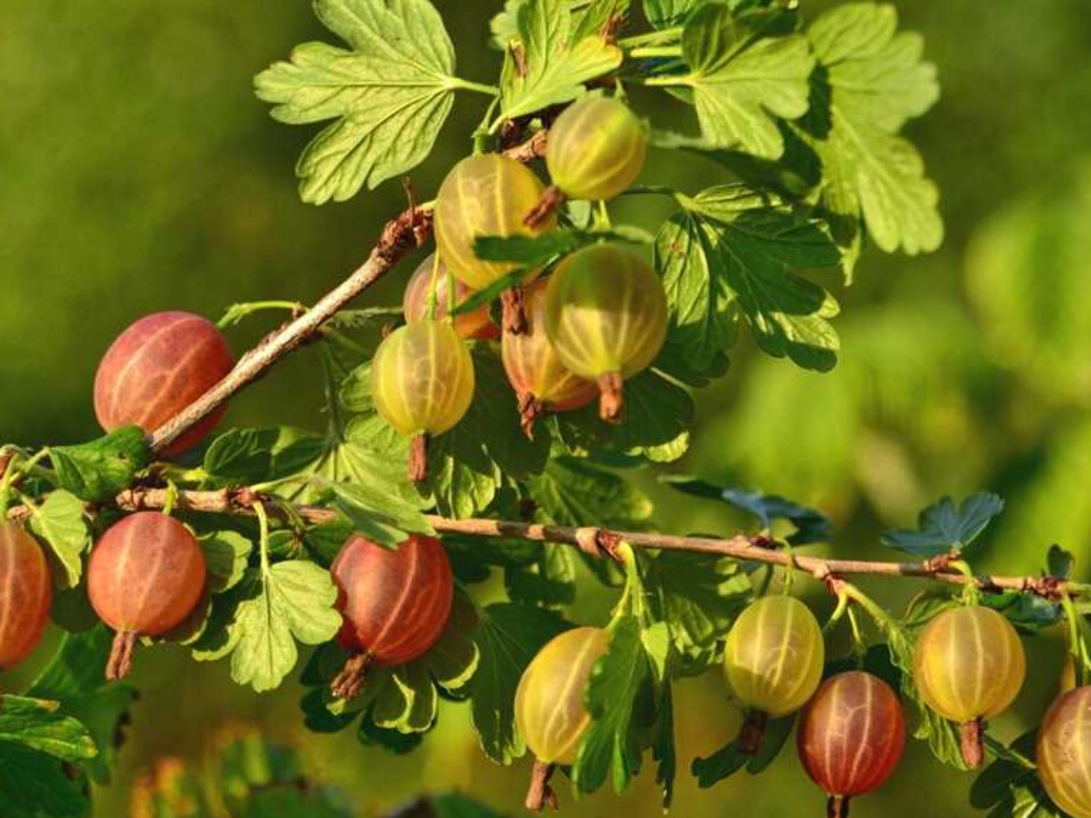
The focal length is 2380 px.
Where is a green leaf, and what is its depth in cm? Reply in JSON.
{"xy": [747, 276], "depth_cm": 35.2}
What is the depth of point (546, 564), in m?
0.39
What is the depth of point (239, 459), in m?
0.37
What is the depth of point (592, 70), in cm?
33.4
